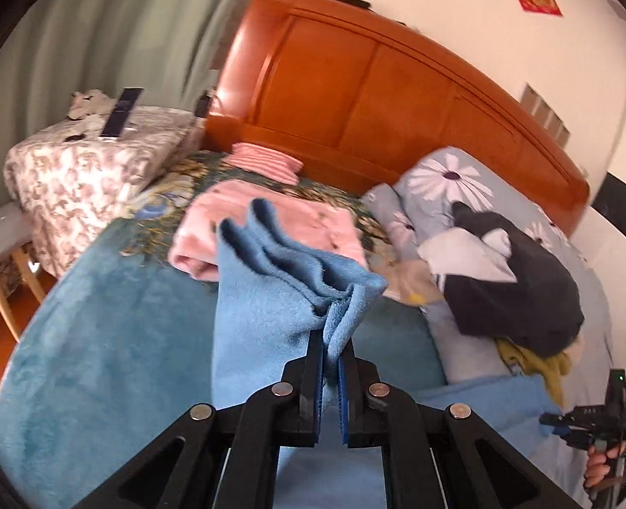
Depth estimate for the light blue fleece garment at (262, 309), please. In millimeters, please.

about 122 millimeters

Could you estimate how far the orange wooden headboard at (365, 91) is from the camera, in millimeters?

about 655 millimeters

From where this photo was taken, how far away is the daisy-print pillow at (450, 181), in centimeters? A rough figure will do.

about 58 centimeters

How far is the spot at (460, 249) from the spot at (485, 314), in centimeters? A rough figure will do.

about 13 centimeters

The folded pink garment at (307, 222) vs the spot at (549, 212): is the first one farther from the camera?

no

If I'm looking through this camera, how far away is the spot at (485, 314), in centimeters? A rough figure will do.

about 33 centimeters

